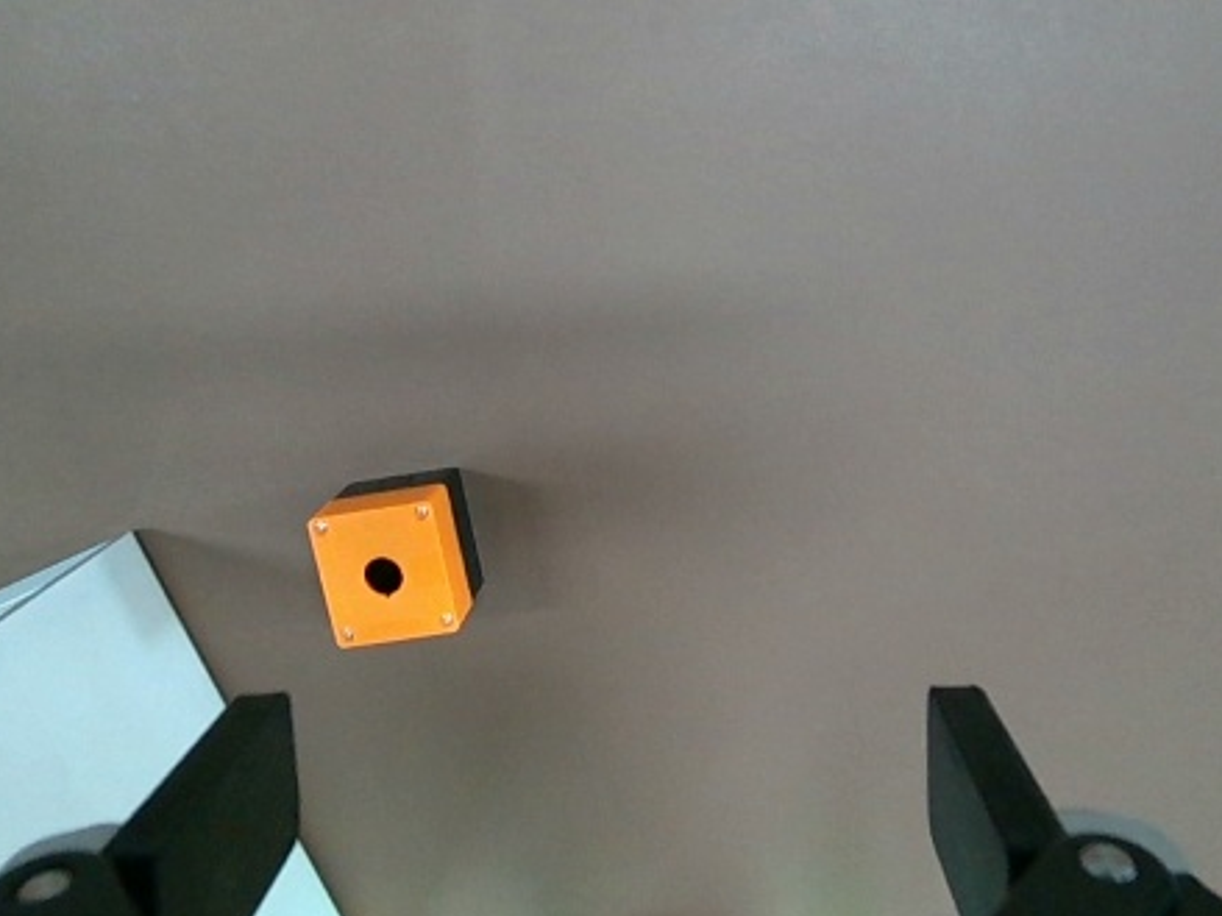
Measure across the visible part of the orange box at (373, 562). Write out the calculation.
Actual size: about 8.6 cm
Edge pixels: (319, 572), (473, 546)
Size in pixels = sqrt((473 - 319)^2 + (572 - 546)^2) = 156 px
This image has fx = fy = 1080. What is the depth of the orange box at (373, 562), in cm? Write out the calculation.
Distance = focal length * actual size / size in pixels = 1080 * 8.6 / 156 = 59.5 cm
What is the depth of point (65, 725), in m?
0.545
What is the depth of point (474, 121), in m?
0.611
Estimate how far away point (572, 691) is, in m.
0.668
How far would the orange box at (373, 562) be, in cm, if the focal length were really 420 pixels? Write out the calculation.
Distance = focal length * actual size / size in pixels = 420 * 8.6 / 156 = 23.2 cm
